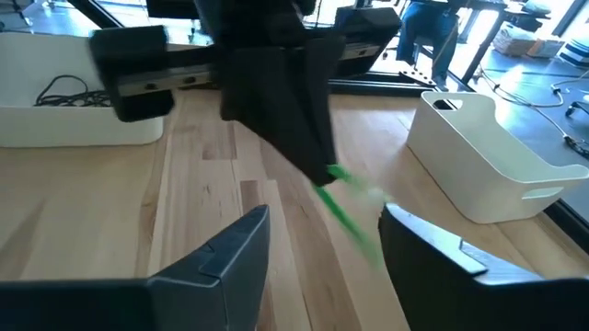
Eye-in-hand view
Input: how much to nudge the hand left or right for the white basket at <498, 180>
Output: Right: 20.7 cm
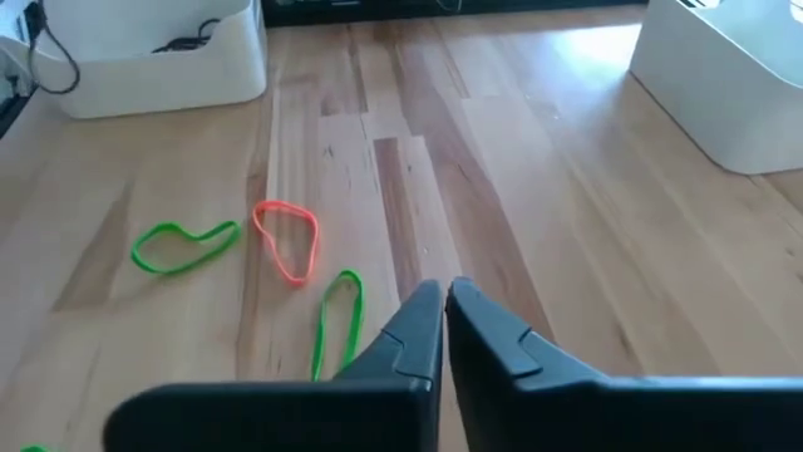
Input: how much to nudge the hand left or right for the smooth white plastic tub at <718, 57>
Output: Right: 22.8 cm
